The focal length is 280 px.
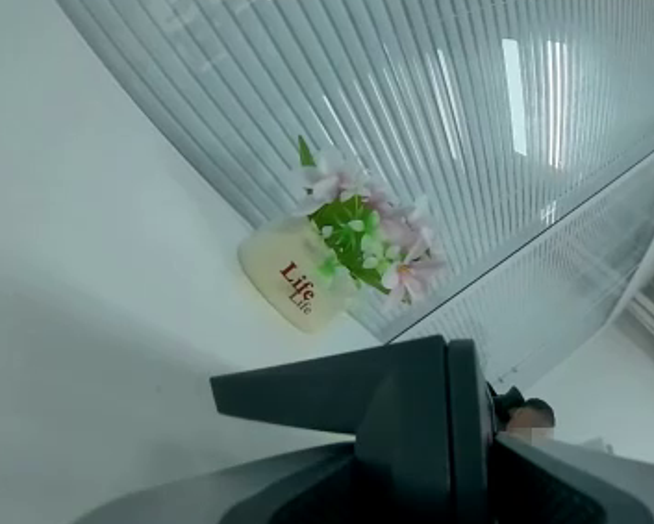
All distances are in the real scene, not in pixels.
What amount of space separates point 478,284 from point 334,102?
50.5 cm

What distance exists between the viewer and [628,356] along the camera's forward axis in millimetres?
1470

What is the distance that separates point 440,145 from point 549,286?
785mm

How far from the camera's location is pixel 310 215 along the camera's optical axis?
274mm

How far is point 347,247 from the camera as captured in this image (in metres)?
0.25

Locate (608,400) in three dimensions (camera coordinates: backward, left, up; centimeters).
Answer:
(-139.6, -233.1, -118.5)

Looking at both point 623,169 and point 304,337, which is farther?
point 623,169

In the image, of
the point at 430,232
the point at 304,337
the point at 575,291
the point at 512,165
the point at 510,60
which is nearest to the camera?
the point at 430,232

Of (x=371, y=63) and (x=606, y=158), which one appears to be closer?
(x=371, y=63)

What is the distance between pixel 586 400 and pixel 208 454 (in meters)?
2.83

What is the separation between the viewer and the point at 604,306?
52.26 inches

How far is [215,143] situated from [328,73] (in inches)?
6.19

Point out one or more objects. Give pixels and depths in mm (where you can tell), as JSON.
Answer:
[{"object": "pale pot", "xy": [288, 276], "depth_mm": 272}, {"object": "telephone", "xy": [419, 436]}]

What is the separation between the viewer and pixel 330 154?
244 millimetres

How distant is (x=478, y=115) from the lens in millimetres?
395

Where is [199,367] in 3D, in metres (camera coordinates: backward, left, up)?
(-0.157, 0.075, -0.057)

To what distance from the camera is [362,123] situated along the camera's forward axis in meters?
0.38

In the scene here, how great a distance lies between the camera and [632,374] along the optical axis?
1372mm
